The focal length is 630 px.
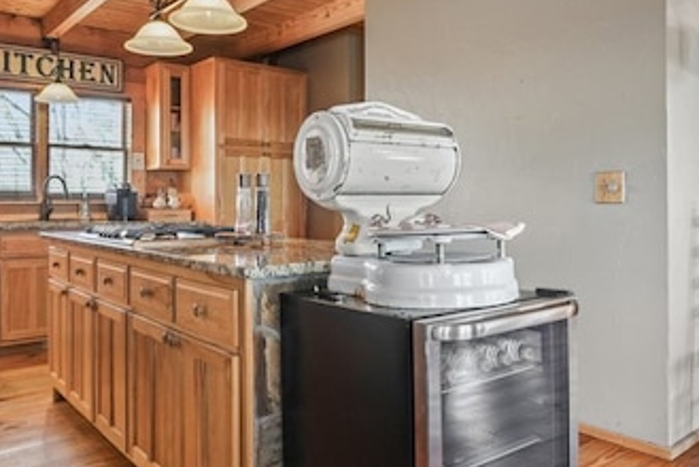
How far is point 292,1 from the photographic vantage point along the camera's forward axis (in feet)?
15.7

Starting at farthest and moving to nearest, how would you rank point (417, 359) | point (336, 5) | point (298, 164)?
point (336, 5) > point (298, 164) > point (417, 359)

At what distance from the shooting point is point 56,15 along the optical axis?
15.6 ft

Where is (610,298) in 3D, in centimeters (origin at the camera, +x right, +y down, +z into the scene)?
(114, 28, 280)

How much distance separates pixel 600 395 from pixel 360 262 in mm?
1797

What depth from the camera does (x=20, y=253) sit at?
4.29 metres

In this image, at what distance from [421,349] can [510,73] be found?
219 centimetres

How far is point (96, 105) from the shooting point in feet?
17.5

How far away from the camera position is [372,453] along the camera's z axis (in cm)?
144

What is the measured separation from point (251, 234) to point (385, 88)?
1729mm

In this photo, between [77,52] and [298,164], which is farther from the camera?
[77,52]

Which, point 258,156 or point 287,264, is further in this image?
point 258,156

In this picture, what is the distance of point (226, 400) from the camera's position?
1.75 meters

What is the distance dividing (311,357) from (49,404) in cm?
235

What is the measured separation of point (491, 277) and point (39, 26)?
494 centimetres

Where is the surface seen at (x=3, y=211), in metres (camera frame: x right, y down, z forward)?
(-2.74, -0.18, 4.87)

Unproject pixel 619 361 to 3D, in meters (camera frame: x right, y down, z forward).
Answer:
(1.17, 0.56, 2.79)

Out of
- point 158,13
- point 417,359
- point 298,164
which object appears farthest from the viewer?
point 158,13

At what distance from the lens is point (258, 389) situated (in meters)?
1.70

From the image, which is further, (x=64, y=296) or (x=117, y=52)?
(x=117, y=52)

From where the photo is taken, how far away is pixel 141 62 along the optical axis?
18.4 feet

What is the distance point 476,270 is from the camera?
4.83 feet

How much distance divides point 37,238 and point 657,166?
388 centimetres
